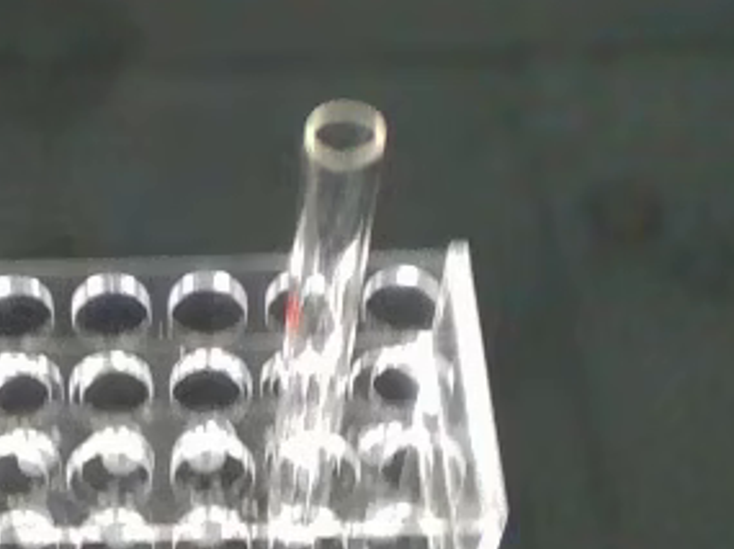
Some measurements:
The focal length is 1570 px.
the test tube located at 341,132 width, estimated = 16mm
